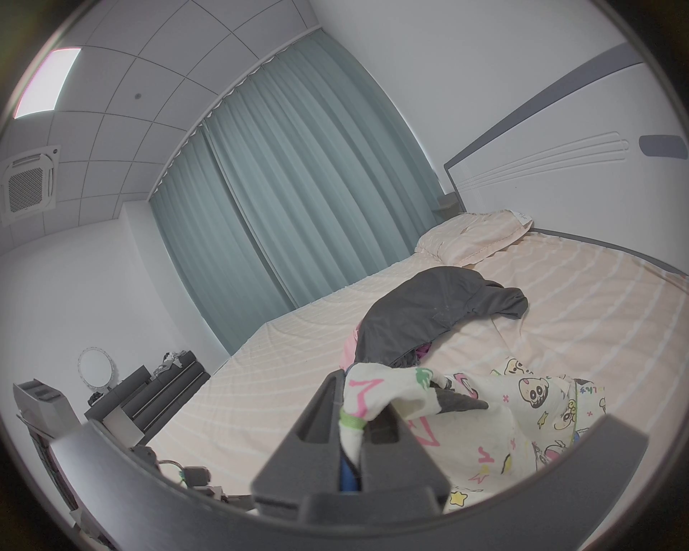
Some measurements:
Input: Between the surface at (353, 272) and the surface at (295, 257), what's the distance?
Output: 1.9 ft.
Input: Tell me the distance from the viewpoint to the surface at (353, 272).
Output: 5.5 ft.
Input: Let me know whether the surface at (231, 345) is farther from the camera than 10 ft.
Output: Nope.
Input: How much deeper does the surface at (194, 243) sit in the image than the surface at (491, 243)?
Output: 4.3 ft.
Input: How far does the surface at (295, 257) lie from the point of view of this shot?
Output: 5.7 ft.
Input: In the actual world, the surface at (491, 243) is how far from the surface at (282, 156)?
Output: 5.7 ft.
Input: please estimate depth for the surface at (263, 167)
Output: 5.0 ft.
Input: For this image, determine the depth of the surface at (282, 156).
Output: 4.8 ft.
